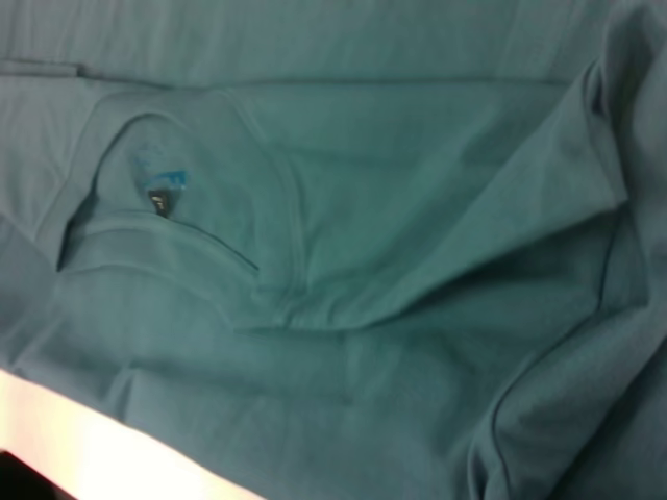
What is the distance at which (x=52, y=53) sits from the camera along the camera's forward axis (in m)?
0.431

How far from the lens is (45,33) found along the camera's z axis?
43.4cm

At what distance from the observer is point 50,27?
43.1cm

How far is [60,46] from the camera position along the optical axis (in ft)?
1.400

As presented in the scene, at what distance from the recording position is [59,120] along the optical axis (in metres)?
0.422

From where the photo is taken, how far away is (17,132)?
0.446 m

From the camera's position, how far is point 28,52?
440 mm
